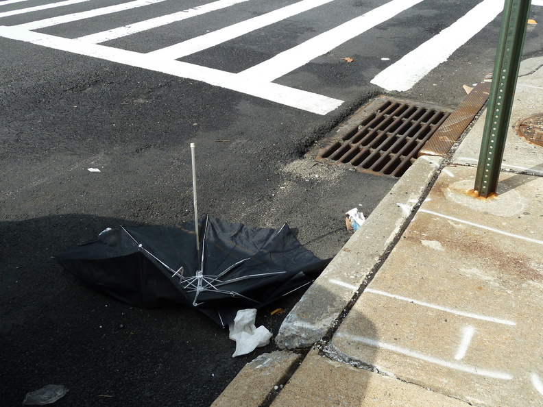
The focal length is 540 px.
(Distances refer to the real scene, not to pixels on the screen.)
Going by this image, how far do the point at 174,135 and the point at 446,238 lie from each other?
11.0ft

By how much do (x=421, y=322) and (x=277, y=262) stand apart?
1.10m

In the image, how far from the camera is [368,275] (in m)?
3.58

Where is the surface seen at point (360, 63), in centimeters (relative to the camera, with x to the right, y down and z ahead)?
(138, -215, 823)

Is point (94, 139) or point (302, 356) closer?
point (302, 356)

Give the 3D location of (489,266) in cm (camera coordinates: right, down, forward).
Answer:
(147, 43, 360)

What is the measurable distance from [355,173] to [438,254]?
1.86 meters

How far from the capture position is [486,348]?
2963 millimetres

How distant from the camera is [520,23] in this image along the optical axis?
12.4 feet

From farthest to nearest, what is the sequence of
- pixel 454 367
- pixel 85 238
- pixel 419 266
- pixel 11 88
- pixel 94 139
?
pixel 11 88 > pixel 94 139 > pixel 85 238 > pixel 419 266 > pixel 454 367

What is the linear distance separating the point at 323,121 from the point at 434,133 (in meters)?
1.29

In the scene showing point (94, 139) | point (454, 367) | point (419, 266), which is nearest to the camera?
point (454, 367)

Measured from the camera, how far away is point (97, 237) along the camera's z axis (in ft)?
12.9

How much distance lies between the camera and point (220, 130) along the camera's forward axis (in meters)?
6.18

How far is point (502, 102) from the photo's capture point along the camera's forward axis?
4008 mm

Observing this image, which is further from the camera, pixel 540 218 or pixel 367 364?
pixel 540 218

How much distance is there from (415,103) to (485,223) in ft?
10.8

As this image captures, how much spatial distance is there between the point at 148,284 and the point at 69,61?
18.5 feet

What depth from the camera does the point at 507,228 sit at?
157 inches

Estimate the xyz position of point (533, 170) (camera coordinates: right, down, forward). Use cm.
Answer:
(233, -29, 478)

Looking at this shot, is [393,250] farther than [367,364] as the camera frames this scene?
Yes

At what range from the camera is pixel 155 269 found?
3.49m

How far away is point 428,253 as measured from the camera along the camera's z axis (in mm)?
3734
